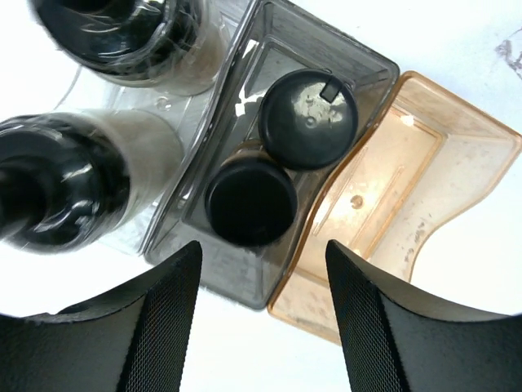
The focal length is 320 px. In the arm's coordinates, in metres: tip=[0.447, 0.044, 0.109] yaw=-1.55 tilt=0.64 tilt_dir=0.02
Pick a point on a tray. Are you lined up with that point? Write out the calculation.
Tray: pixel (437, 154)
Where the gripper would land if lowered vertically: (264, 239)
Gap right in the picture ≈ 0.128 m
Gap up in the picture ≈ 0.029 m
Picture right, in the arm's axes = (cos(yaw), sin(yaw)) = (cos(-1.55), sin(-1.55)) = (0.021, -1.000)
Picture up, in the arm's axes = (-sin(yaw), cos(yaw)) = (1.000, 0.021)
Move = gap right × picture right + gap up × picture up = 0.128 × (0.021, -1.000) + 0.029 × (1.000, 0.021) = (0.032, -0.127) m
Target = tip + move = (0.447, 0.044) + (0.032, -0.127) = (0.479, -0.083) m
Distance to move = √(0.032² + (-0.127)²) = 0.131 m
Lined up (within 0.02 m)? 0.131 ≥ 0.02, so no
